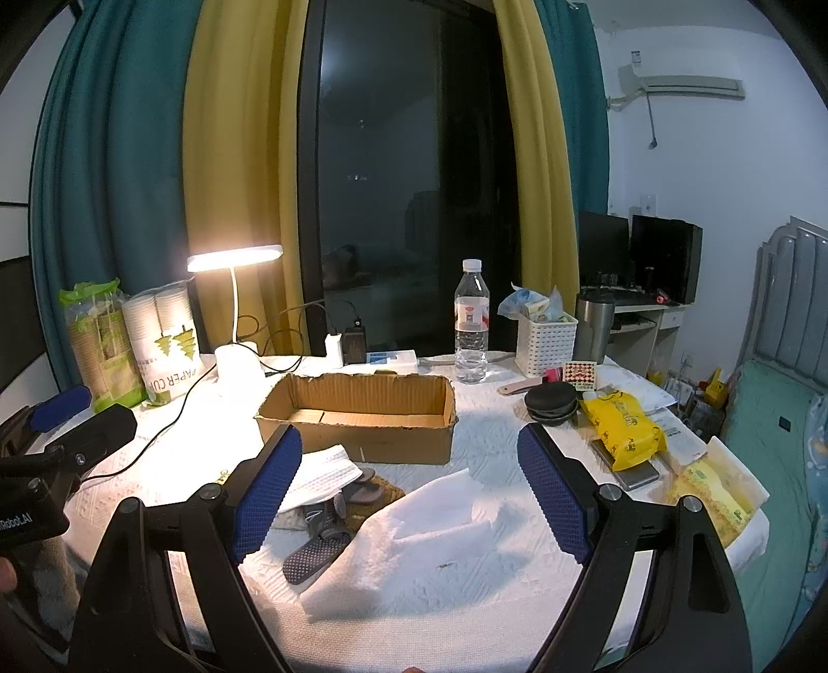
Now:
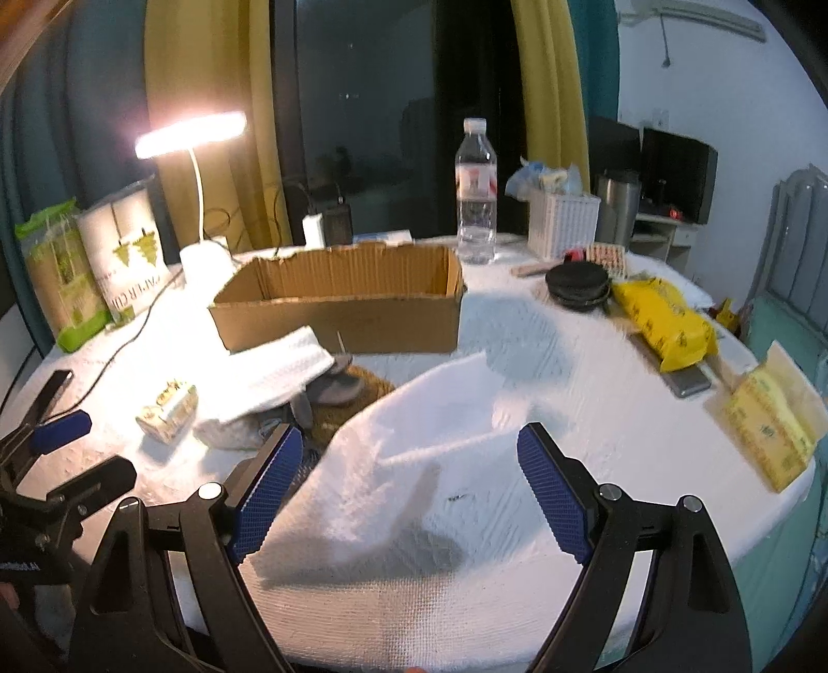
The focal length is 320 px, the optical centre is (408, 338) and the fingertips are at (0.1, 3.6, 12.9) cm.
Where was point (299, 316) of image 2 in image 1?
[333, 436]
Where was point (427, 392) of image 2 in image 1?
[426, 497]
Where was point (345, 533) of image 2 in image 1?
[370, 585]
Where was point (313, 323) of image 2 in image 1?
[343, 443]
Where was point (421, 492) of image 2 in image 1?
[421, 561]
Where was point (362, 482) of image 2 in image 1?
[382, 554]
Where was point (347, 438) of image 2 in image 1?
[372, 526]
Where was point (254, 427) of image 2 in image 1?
[301, 515]
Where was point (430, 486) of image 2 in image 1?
[427, 558]
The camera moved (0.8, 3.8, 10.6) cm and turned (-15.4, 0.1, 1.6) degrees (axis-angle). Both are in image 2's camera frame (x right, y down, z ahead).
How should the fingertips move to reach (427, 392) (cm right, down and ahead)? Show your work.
In image 1: (426, 497)
Lens distortion: small
With the camera's turn undone = (426, 497) rotated by (15.4, -0.1, -1.6) degrees = (427, 400)
Parallax in y = 400 - 392 = 8 px, too small to triangulate
Estimated depth ~ 20.8 cm
Right of the camera = (x - centre x) * depth / focal length = (427 - 408) * 20.8 / 320 = 1.2 cm
Down from the camera = (y - centre y) * depth / focal length = (392 - 338) * 20.8 / 320 = 3.5 cm
Offset = (right, down, depth) - fingertips = (1.2, 3.5, 20.8) - (0.1, 3.6, 12.9) = (1.1, -0.1, 7.9) cm
Would the fingertips close on that exact spot? no
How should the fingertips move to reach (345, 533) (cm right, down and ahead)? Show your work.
In image 1: (370, 585)
Lens distortion: too large to triangulate
Estimated depth ~ 15.4 cm
Right of the camera ~ -3.6 cm
Down from the camera ~ 11.0 cm
Offset = (right, down, depth) - fingertips = (-3.6, 11.0, 15.4) - (0.1, 3.6, 12.9) = (-3.7, 7.4, 2.5) cm
Would the fingertips close on that exact spot? no
